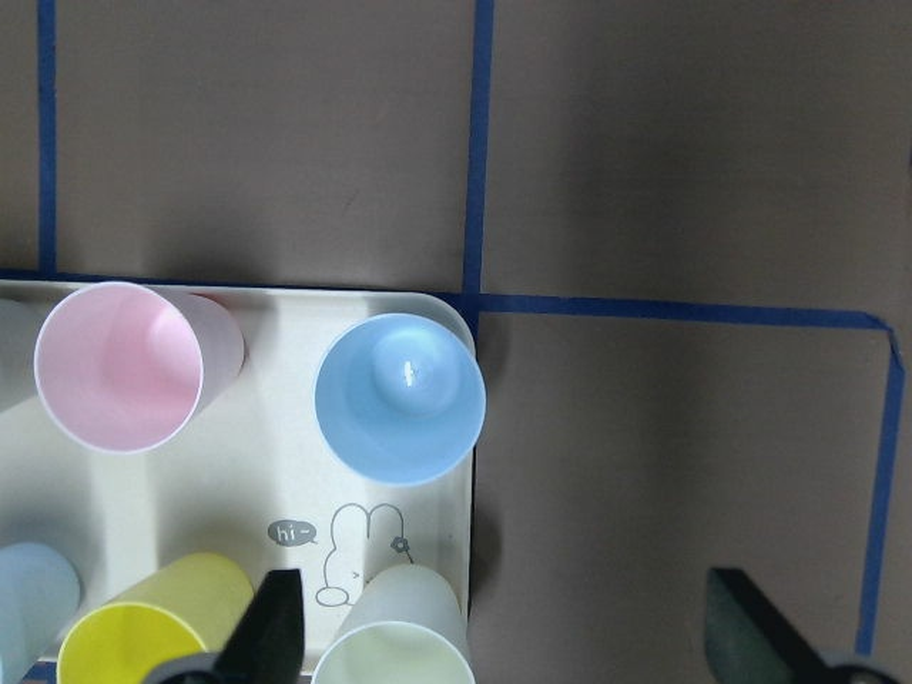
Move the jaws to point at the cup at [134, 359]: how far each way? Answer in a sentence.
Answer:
The in-plane displacement between the gripper axis and the cup at [134, 359] amounts to 0.187 m left and 0.028 m up.
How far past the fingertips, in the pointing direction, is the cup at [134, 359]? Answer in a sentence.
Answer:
The cup at [134, 359] lies ahead of the gripper tips, along the gripper axis, by 0.194 m.
